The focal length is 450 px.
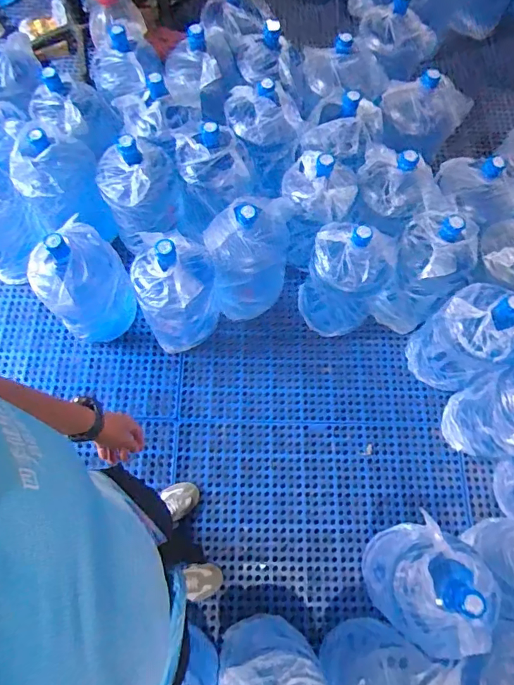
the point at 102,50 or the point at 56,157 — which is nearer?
the point at 56,157

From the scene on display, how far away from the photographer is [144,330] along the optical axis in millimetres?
1700

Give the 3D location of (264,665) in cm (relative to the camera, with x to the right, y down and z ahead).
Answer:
(1.7, 75.2, 105.3)

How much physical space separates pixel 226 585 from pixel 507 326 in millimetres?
1178

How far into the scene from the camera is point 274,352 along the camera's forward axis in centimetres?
172.9

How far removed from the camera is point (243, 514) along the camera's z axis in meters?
1.537

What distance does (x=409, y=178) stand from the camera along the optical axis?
1455mm

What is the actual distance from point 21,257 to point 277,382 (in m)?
1.068

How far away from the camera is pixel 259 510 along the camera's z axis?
154.1 centimetres

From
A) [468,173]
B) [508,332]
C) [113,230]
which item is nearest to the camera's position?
[508,332]

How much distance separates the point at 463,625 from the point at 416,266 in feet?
3.180

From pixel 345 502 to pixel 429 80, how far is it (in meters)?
1.488

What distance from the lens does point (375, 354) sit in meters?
1.706

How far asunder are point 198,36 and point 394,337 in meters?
1.338

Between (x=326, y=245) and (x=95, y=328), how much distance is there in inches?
35.79

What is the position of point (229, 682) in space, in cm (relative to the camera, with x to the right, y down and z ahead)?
(-6.3, 77.6, 103.2)

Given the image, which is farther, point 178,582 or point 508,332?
point 508,332

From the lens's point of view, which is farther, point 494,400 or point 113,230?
point 113,230

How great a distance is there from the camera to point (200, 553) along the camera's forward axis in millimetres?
1492

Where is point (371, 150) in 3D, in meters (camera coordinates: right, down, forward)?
(0.393, -0.659, 1.557)

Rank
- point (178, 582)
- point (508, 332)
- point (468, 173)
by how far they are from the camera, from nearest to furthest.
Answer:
point (178, 582)
point (508, 332)
point (468, 173)

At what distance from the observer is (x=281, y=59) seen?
167.0 cm

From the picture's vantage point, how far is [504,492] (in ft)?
4.820
